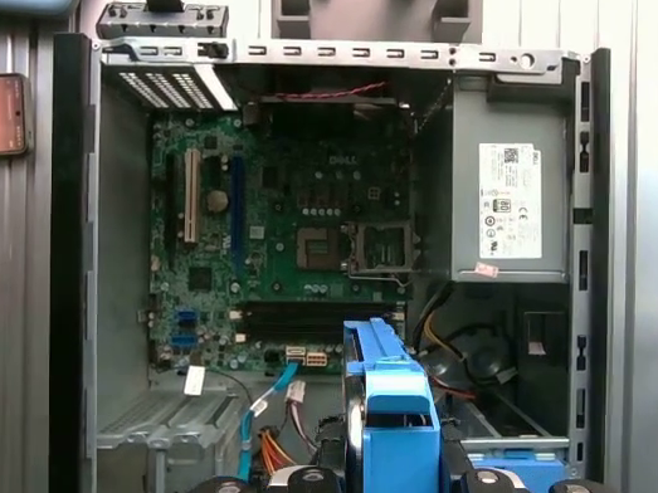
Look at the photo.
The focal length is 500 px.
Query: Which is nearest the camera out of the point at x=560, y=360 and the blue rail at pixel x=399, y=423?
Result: The blue rail at pixel x=399, y=423.
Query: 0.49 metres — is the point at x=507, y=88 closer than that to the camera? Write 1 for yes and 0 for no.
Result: 1
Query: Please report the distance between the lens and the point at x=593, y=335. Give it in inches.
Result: Around 12.5 inches.
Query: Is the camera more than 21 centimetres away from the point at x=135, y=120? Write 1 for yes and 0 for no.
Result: 1
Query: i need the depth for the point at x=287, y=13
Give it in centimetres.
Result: Around 46.7 centimetres.
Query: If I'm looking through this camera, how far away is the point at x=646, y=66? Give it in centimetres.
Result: Around 48.7 centimetres.
